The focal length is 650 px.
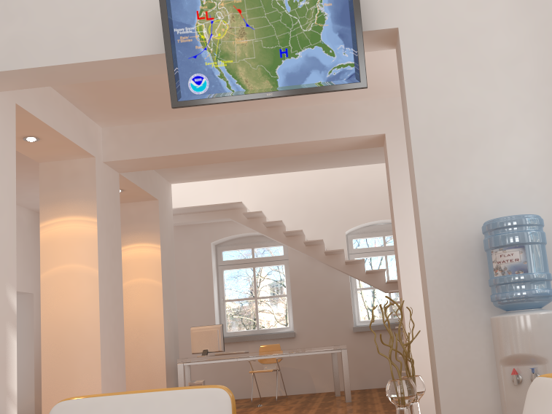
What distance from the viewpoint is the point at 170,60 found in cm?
463

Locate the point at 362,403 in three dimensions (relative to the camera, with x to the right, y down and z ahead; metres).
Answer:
(1.10, 2.51, 8.14)

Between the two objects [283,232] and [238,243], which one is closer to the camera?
[283,232]

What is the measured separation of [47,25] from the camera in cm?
498

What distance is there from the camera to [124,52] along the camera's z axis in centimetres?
486

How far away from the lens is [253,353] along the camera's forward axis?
8.49 m

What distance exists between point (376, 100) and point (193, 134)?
206cm

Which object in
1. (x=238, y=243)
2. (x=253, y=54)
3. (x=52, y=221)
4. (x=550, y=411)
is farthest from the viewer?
(x=238, y=243)

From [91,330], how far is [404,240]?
3.39 meters

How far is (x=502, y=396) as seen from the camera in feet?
12.4

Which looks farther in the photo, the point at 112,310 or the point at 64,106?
the point at 112,310

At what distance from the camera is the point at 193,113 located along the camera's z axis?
23.5 feet

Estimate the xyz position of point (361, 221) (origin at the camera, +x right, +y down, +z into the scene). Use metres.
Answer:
(1.44, 0.25, 10.82)

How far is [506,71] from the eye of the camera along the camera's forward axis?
4.46 m

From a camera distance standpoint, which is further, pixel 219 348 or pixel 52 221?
pixel 219 348

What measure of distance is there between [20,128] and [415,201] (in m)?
3.78

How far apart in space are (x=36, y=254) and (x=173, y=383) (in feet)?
12.2

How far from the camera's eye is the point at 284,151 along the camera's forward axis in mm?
7434

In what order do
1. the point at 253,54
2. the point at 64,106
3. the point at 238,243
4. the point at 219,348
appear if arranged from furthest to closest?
the point at 238,243 > the point at 219,348 > the point at 64,106 > the point at 253,54

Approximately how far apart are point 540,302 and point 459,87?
161 centimetres

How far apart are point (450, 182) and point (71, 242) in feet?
14.2

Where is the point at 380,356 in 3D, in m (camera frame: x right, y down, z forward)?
(1.69, 2.43, 10.35)

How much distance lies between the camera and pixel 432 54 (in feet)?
14.9
